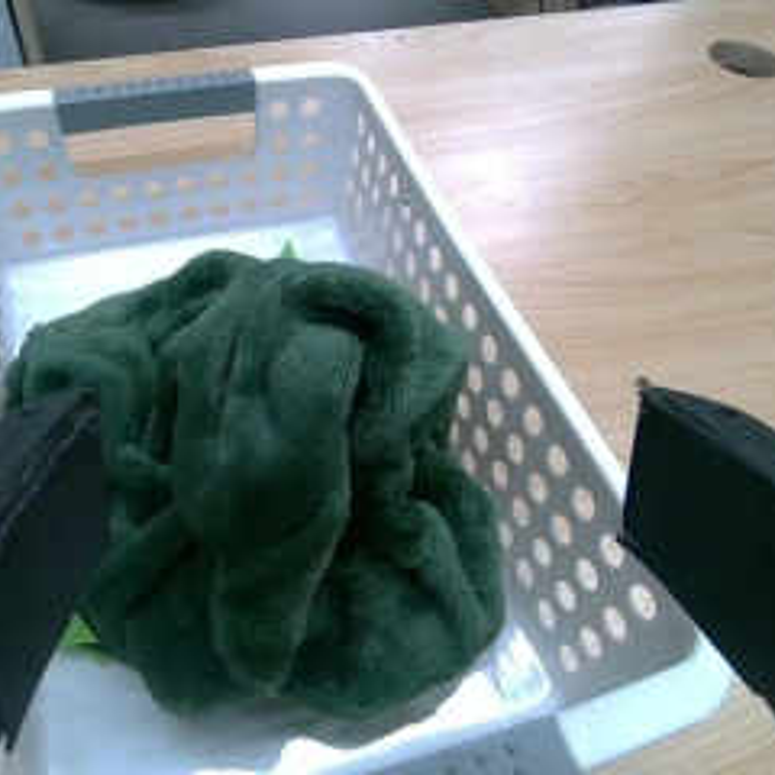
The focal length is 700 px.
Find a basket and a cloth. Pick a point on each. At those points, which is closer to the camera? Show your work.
Basket: at (43, 234), depth ~ 30.4 cm
Cloth: at (295, 582), depth ~ 15.5 cm
Compare the depths: 15.5 < 30.4
Closer to the camera: cloth
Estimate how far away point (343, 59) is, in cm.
44.0
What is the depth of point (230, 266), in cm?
23.5
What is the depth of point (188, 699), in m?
0.173
